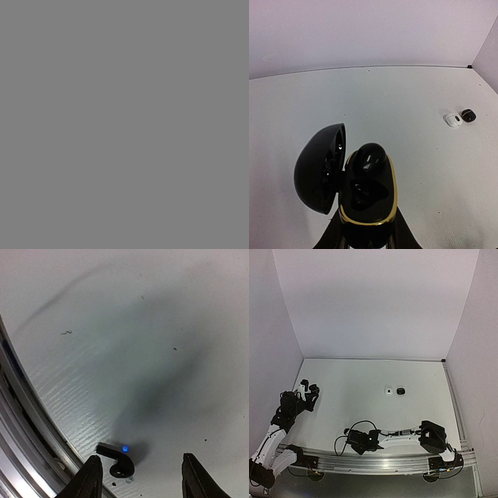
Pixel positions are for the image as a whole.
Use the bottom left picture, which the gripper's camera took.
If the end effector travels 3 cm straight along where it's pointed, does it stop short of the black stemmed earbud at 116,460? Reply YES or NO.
NO.
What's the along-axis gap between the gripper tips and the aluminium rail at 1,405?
About 3 cm.
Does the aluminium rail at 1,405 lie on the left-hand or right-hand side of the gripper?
Left.
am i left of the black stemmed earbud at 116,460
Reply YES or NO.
NO.
